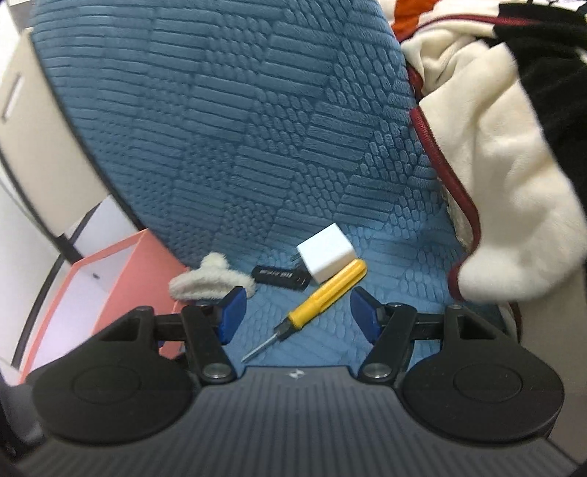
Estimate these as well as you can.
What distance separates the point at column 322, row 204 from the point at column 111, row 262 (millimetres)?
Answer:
397 millimetres
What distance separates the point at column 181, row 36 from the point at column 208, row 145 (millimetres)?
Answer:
130 millimetres
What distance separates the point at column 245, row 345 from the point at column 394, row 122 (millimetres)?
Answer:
293 millimetres
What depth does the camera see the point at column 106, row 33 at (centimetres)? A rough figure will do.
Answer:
19 centimetres
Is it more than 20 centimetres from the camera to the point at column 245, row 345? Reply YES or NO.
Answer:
YES
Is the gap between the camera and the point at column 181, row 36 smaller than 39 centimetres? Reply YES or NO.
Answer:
YES
